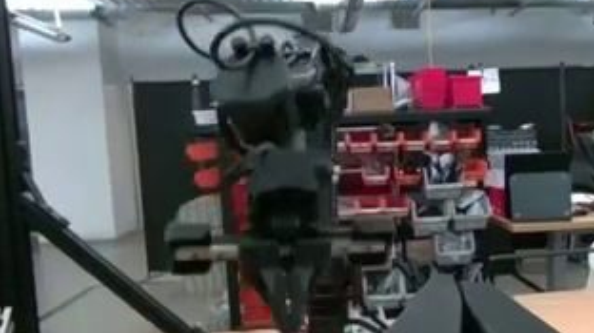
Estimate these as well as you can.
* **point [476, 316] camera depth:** 3.2in
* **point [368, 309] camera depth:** 30.3in
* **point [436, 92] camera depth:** 90.8in
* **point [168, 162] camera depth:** 155.6in
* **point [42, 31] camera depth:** 192.0in
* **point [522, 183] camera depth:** 87.4in
